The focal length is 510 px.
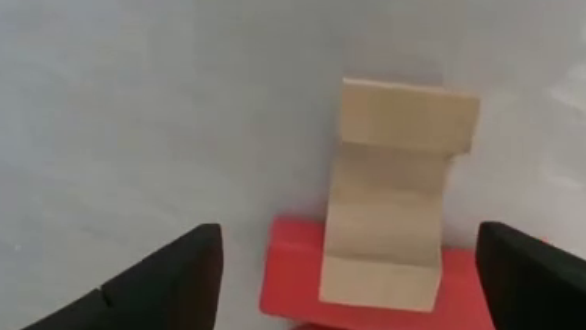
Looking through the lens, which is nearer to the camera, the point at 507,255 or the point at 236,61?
the point at 507,255

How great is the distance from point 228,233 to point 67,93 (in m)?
0.065

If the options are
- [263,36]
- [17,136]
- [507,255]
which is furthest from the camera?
[17,136]

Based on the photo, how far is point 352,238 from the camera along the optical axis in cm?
13.5

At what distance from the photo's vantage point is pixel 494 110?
137mm

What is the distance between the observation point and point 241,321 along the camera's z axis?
0.190 metres

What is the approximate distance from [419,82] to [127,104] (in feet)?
0.276

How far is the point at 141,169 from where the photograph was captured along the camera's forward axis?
0.530 feet

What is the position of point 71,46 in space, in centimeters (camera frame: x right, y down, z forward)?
(-6.2, -3.3, 14.3)

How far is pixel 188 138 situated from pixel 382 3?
2.69 inches

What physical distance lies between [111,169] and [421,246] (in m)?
0.098

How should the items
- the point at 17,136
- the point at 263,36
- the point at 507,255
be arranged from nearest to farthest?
the point at 507,255, the point at 263,36, the point at 17,136

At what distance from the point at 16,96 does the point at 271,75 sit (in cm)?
7.8

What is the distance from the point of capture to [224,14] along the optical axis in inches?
5.25

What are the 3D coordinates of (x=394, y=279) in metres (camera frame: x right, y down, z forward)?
(0.027, 0.030, 0.134)

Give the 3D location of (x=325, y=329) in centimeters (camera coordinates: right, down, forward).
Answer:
(1.1, 5.6, 17.2)

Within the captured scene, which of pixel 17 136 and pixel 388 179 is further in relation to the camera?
pixel 17 136

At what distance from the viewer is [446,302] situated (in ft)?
0.498

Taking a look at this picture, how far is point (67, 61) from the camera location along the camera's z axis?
5.75 inches

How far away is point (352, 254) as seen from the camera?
0.441 feet

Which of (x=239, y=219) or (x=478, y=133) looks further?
(x=239, y=219)

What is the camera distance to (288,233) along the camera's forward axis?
0.156 m

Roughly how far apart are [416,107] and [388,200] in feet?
0.110
